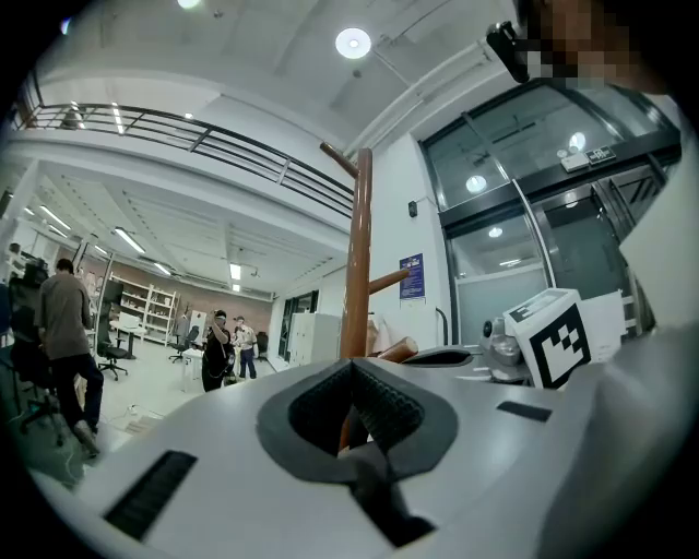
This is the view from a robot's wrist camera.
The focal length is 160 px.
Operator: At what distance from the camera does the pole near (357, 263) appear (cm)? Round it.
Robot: 24
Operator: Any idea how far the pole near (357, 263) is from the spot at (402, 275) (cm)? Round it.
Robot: 9
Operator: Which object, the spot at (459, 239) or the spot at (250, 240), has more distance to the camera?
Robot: spot at (250, 240)
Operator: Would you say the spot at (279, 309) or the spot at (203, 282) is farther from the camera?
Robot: spot at (279, 309)
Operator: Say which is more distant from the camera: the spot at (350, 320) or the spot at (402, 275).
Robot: spot at (402, 275)
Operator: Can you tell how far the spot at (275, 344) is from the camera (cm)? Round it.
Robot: 539
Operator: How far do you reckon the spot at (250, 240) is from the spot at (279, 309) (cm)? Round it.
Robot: 389
